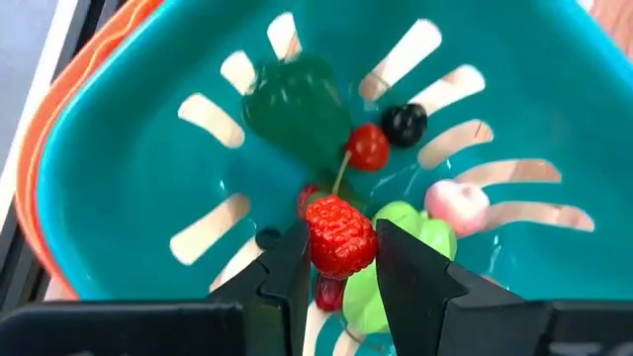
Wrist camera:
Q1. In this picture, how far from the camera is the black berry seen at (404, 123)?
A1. 6.6 inches.

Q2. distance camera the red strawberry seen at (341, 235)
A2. 3.9 inches.

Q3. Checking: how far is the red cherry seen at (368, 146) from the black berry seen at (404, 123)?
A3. 0.9 inches.

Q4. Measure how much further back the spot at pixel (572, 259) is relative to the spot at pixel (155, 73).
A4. 1.8 inches.

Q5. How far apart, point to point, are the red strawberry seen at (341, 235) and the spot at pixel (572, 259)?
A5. 5.3 inches.

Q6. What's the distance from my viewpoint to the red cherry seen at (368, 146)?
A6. 6.6 inches.

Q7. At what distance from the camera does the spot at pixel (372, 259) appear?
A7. 3.9 inches.

